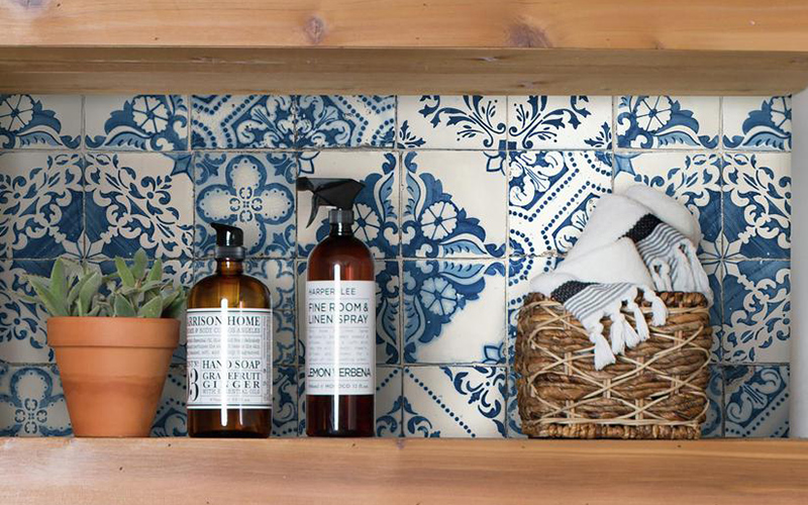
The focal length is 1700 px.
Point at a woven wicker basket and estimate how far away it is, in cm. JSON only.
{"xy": [620, 386], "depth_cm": 153.1}
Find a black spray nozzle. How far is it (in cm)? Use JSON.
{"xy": [331, 195], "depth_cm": 161.3}
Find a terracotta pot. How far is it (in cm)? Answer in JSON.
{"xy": [112, 371], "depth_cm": 153.3}
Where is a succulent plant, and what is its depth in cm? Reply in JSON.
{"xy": [109, 290], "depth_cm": 164.1}
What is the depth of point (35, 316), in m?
1.697
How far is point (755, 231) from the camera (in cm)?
171.7
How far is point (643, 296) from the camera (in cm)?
153.7
